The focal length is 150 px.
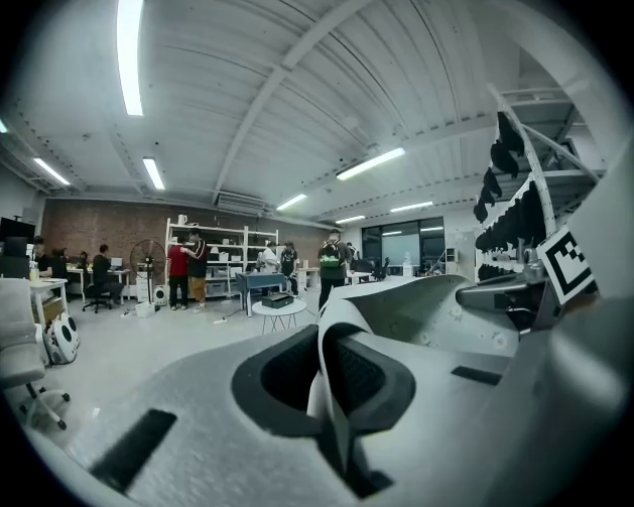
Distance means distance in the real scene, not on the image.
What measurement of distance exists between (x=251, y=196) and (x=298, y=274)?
3012 mm

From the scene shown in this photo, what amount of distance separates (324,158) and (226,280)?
3752mm

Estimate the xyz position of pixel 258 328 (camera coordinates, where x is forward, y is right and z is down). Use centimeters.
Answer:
(222.2, -93.7, 120.3)

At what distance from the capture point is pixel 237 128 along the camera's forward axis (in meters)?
1.62

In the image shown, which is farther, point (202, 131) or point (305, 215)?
point (305, 215)

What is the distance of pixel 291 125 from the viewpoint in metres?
1.72

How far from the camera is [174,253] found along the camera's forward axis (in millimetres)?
2455

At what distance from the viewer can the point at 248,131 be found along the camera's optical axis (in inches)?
68.13

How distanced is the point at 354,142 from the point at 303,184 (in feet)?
5.86

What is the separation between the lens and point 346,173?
93.70 inches

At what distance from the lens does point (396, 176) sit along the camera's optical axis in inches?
118.67

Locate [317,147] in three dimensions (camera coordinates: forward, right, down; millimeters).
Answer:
(2214, 1, -1753)

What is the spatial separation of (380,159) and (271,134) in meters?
1.65

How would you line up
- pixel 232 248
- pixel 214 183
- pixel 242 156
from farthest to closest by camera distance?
pixel 232 248
pixel 214 183
pixel 242 156

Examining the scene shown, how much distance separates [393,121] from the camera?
1.53m

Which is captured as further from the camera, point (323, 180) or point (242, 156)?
point (323, 180)

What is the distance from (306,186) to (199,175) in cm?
252.8

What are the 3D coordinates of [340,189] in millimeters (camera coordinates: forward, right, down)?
(3859, 620, -1700)

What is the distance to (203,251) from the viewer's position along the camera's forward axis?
257.4 centimetres

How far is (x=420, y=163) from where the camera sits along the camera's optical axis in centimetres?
239.2

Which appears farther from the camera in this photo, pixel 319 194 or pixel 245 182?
pixel 319 194

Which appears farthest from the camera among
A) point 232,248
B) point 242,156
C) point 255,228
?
point 255,228

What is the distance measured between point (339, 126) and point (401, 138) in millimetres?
995
